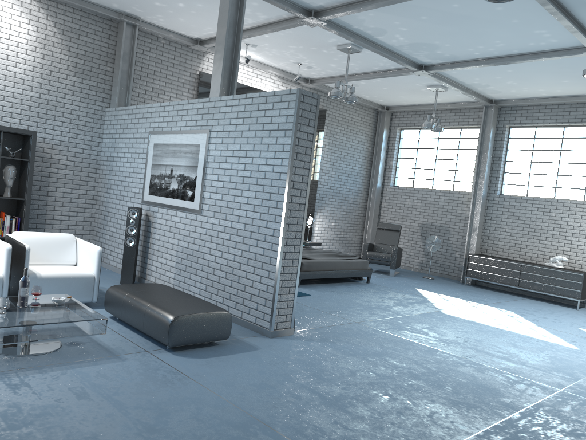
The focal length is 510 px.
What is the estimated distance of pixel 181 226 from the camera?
21.0 ft

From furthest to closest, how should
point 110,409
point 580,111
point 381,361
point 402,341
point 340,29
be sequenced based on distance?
point 580,111, point 340,29, point 402,341, point 381,361, point 110,409

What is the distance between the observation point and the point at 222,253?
5749 mm

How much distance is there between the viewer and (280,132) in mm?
5165

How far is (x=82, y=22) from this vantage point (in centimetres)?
782

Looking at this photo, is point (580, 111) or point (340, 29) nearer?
point (340, 29)

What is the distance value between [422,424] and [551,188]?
27.7 ft

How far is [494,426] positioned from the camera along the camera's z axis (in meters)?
3.56

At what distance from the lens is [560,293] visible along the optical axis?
9460 millimetres

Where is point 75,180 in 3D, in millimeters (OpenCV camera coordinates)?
(-3438, -628, 8013)

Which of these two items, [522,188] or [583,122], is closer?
[583,122]

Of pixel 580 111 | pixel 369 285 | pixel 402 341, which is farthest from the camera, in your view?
pixel 580 111

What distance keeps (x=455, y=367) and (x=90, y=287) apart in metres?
3.80

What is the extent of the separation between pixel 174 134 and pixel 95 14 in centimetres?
293

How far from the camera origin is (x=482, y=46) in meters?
7.58

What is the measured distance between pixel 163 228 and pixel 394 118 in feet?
26.5

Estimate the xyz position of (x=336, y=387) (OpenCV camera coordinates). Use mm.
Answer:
(341, 1302, 3949)

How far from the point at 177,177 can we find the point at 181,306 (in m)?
2.43

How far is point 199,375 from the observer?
12.7 ft

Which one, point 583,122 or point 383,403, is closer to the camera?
point 383,403

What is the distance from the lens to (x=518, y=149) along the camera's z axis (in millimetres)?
10876

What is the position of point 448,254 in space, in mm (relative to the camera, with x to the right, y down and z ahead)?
(3593, 785, 11693)

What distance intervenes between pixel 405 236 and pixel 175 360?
30.3ft
